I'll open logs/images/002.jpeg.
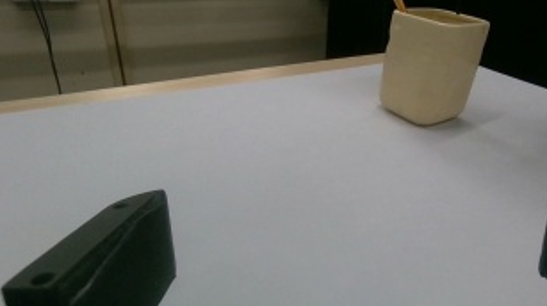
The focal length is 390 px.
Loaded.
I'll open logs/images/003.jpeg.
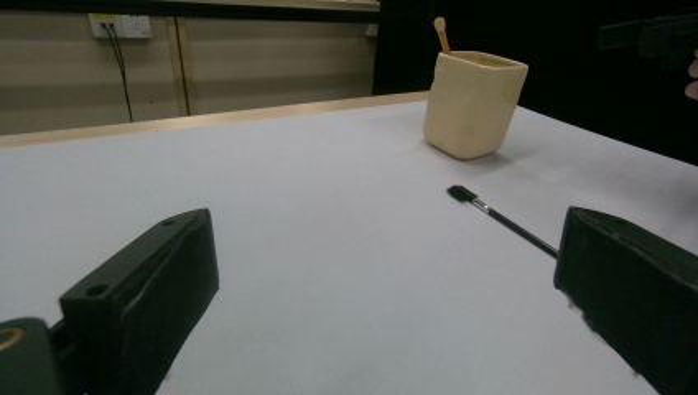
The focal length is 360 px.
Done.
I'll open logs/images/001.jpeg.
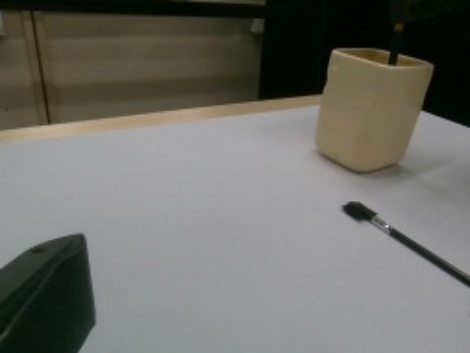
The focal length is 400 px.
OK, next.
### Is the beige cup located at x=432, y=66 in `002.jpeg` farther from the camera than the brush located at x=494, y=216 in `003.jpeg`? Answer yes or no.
yes

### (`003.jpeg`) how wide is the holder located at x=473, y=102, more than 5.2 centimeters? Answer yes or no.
yes

